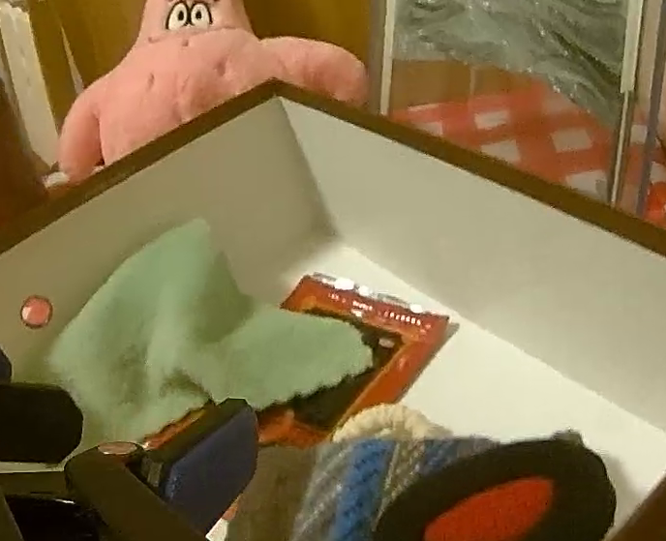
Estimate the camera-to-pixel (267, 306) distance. 42.7 cm from the camera.
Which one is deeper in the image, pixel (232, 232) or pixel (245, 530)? Pixel (232, 232) is more distant.
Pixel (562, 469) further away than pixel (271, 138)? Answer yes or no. No.
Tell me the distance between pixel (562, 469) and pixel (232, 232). Somewhere around 28.0 cm.
